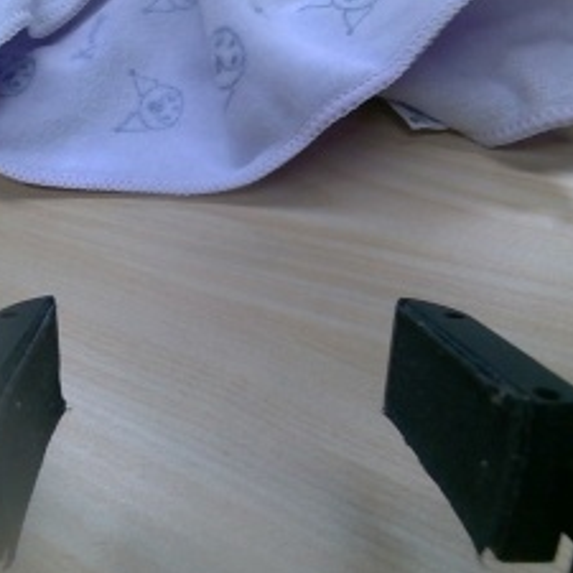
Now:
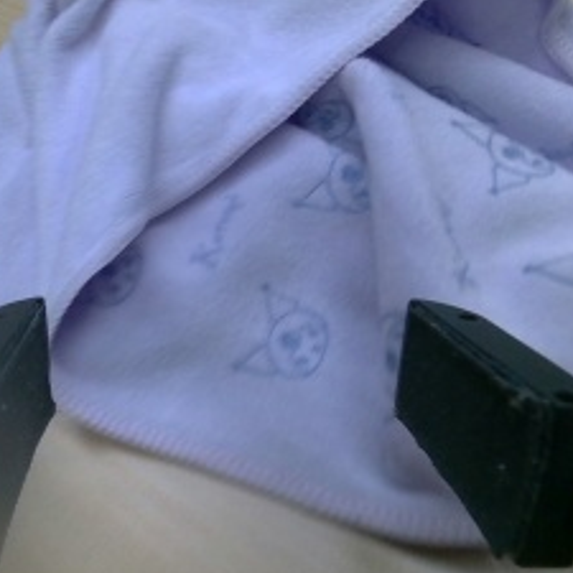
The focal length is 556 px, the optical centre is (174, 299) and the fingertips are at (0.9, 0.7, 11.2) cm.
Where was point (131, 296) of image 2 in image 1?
[28, 87]
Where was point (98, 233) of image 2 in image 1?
out of view
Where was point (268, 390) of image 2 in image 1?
[144, 140]
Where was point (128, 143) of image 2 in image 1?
out of view
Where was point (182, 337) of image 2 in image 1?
[72, 110]
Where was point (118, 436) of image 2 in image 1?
[31, 181]
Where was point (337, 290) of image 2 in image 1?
[184, 68]
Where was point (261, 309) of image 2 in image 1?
[131, 88]
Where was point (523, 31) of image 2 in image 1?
out of view
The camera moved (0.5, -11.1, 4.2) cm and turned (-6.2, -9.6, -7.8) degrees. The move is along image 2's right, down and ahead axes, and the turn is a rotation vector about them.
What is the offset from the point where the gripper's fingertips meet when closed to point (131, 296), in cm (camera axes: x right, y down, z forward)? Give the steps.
Match in image 1: (28, 87)
Lens distortion: small
Corrected for the turn = (28, 87) rotated by (6.2, 9.6, 7.8) degrees = (154, 9)
Disparity in y = 9 - 296 = -287 px
Pixels from centre = 9 - 299 = -290 px
Depth = (focal length * move down - pixels from centre * move ahead) / disparity = (556 * (-11.1) - (-290) * 4.2) / (-287) = (-6171.6 - (-1218)) / (-287) = -4953.6 / (-287) = 17.3 cm
Right of the camera = (x - centre x) * depth / focal length = (131 - 174) * 17.3 / 556 = -1.3 cm
Down from the camera = (y - centre y) * depth / focal length = (296 - 299) * 17.3 / 556 = -0.1 cm
From the fingertips = (right, down, depth) - fingertips = (-1.3, -0.1, 17.3) - (0.9, 0.7, 11.2) = (-2.2, -0.8, 6.1) cm
Is that point where the fingertips would close? no
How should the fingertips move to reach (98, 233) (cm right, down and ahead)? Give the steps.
Match in image 1: out of view, so can't triangulate
Estimated depth ≈ 15.8 cm
Right of the camera = (x - centre x) * depth / focal length = (98 - 174) * 15.8 / 556 = -2.2 cm
Down from the camera = (y - centre y) * depth / focal length = (233 - 299) * 15.8 / 556 = -1.9 cm
From the fingertips = (right, down, depth) - fingertips = (-2.2, -1.9, 15.8) - (0.9, 0.7, 11.2) = (-3.1, -2.6, 4.6) cm
Is that point where the fingertips would close? no
